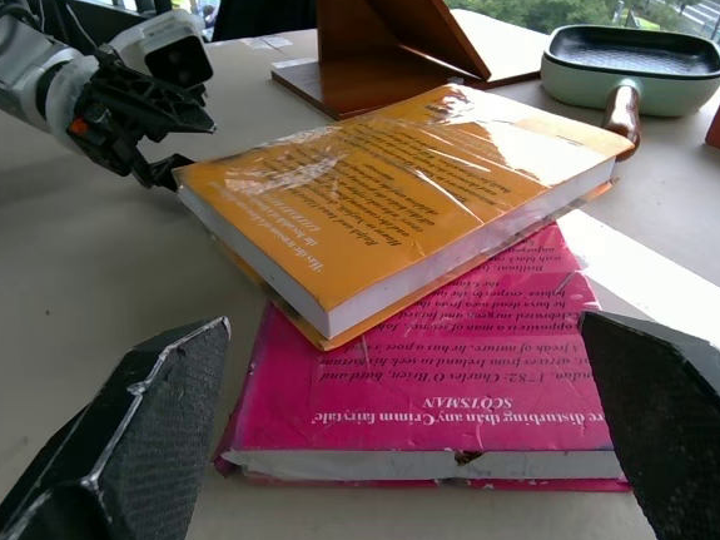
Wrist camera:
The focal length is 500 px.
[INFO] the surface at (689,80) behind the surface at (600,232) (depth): 0.120 m
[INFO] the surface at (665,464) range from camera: 0.072 m
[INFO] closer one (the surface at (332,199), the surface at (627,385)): the surface at (627,385)
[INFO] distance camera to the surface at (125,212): 0.358 m
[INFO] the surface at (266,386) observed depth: 0.199 m
